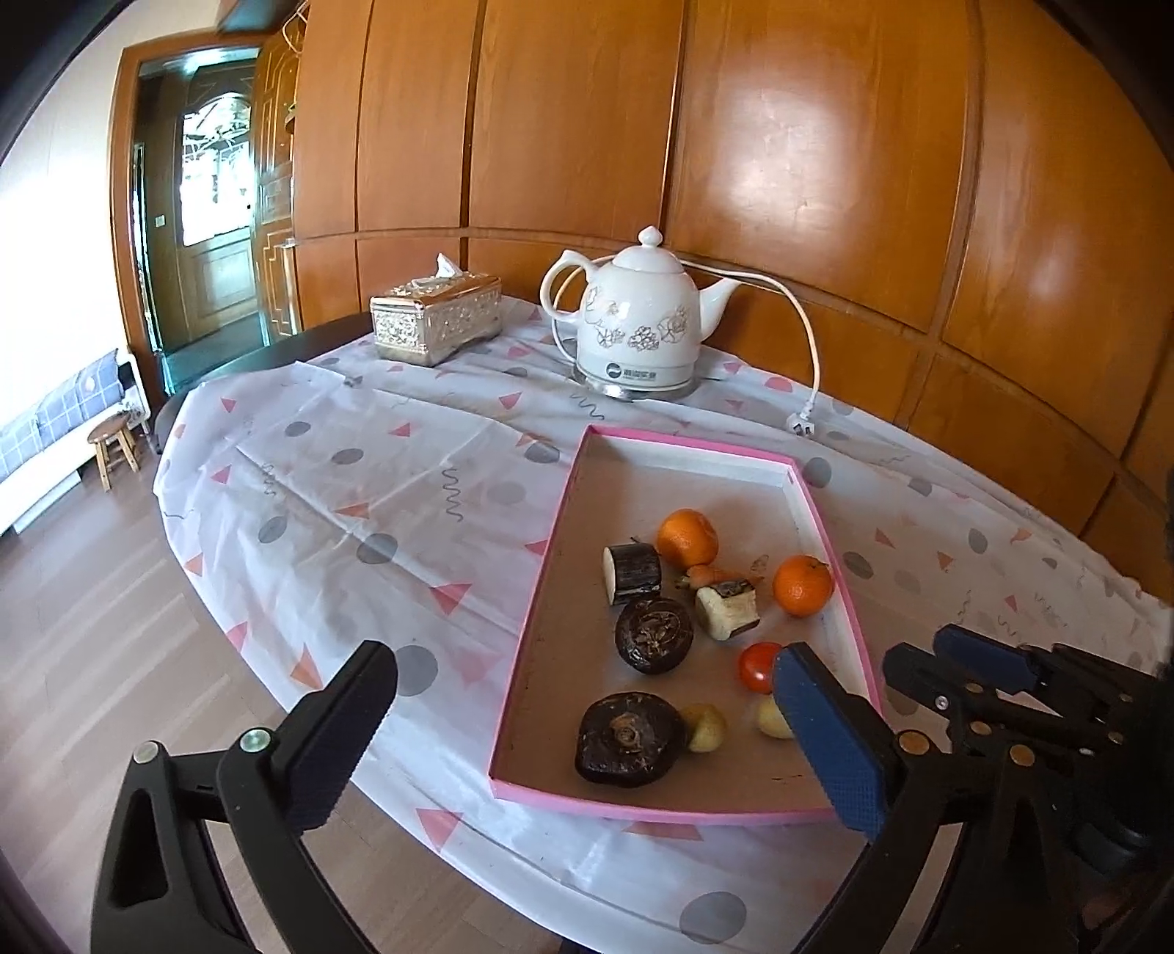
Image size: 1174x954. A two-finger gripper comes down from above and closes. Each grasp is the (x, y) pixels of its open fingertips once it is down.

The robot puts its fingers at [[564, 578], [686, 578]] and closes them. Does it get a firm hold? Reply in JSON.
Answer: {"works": true}

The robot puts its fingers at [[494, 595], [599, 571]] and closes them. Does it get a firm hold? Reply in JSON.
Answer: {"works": false, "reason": "finger_hits_object"}

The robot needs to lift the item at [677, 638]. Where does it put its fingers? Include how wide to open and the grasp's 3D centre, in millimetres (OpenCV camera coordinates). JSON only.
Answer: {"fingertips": [[583, 577], [699, 660]], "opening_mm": 86, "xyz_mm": [31, 60, 251]}

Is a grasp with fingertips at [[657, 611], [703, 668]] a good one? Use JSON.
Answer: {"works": false, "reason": "misses"}

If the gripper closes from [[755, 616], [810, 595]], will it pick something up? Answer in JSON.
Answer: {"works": false, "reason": "misses"}

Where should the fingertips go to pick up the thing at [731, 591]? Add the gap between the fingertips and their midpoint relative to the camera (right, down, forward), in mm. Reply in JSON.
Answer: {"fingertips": [[677, 598], [768, 639]], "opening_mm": 61, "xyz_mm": [82, 64, 253]}

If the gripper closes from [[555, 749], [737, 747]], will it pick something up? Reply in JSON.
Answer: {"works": true}

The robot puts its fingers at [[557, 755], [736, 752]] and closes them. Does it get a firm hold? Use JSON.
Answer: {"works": true}

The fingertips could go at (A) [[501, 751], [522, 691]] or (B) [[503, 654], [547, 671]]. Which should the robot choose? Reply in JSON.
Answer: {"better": "B", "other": "too_narrow"}

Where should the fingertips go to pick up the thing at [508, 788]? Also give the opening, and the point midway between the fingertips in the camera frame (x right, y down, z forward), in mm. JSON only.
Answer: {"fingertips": [[481, 701], [557, 675]], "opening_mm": 41, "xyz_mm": [-32, 88, 211]}

